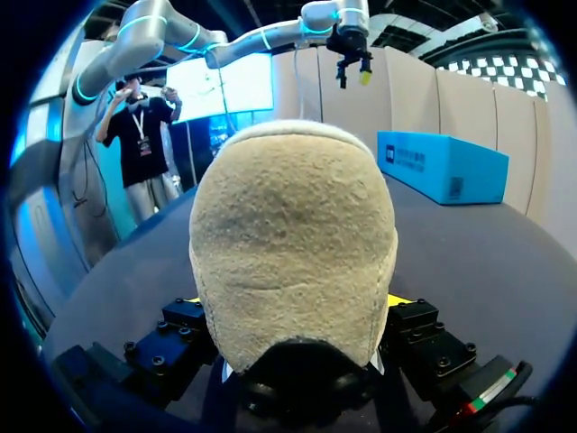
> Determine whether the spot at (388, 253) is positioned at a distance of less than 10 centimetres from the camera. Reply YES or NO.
YES
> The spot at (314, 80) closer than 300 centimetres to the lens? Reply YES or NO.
YES
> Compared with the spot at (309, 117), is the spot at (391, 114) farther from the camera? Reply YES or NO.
NO
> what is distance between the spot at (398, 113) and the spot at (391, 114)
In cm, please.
8 centimetres
